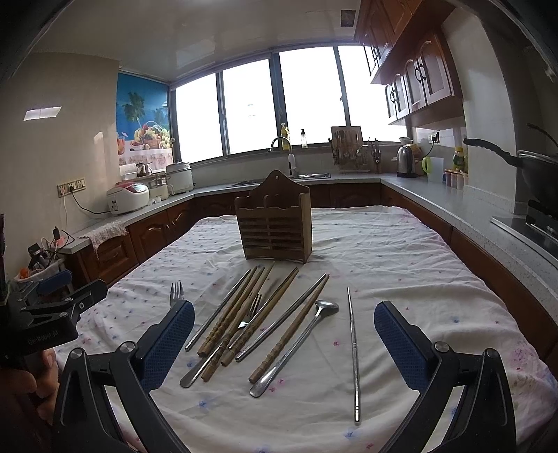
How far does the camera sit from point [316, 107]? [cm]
185.6 cm
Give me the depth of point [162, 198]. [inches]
61.7 in
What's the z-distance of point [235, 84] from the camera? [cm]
189.8 cm
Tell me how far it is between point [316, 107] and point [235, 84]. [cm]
95.4 cm
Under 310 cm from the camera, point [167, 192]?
Yes
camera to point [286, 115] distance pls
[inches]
76.2 in
